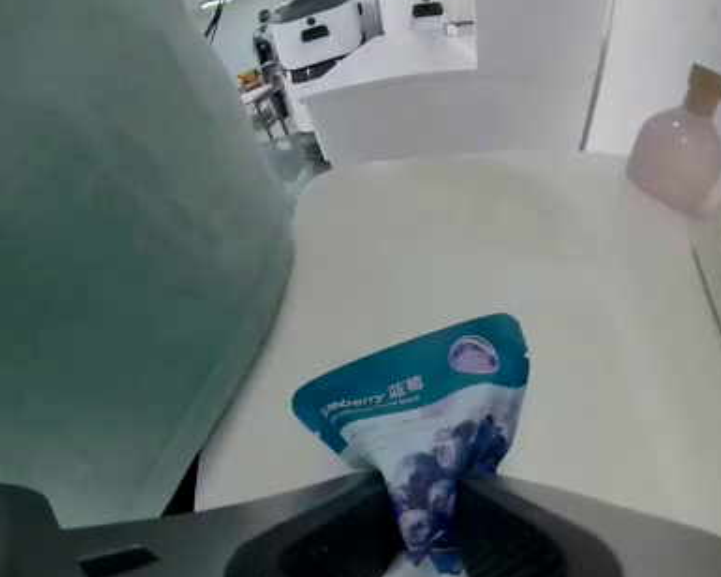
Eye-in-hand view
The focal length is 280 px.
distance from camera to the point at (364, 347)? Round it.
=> around 14 cm
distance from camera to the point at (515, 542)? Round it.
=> around 5 cm
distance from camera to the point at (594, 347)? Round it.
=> around 10 cm
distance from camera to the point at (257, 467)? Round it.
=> around 12 cm
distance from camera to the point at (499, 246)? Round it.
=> around 16 cm
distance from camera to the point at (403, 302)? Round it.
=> around 15 cm
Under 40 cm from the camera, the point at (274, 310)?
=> yes
